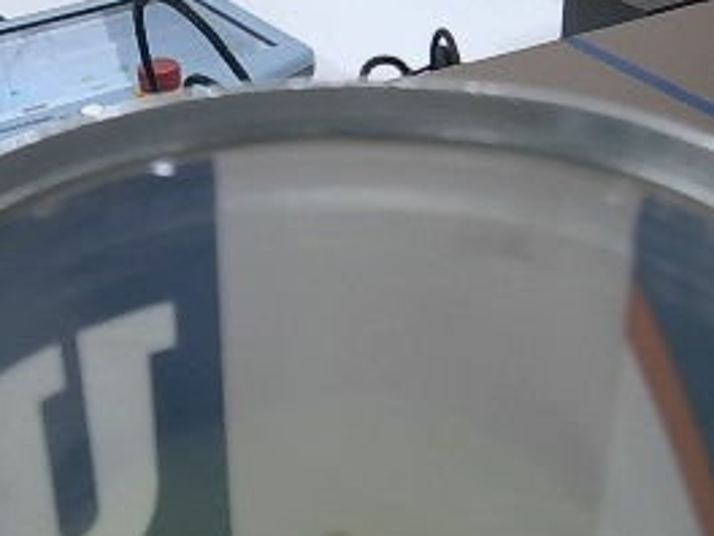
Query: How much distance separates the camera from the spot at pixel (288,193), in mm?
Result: 166 mm
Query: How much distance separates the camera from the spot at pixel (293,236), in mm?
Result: 168 mm
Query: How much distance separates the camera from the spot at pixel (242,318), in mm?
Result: 170 mm
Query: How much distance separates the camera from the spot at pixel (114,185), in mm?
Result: 158 mm
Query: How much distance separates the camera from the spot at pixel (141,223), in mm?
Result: 160 mm
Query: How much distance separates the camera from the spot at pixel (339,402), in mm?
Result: 174 mm
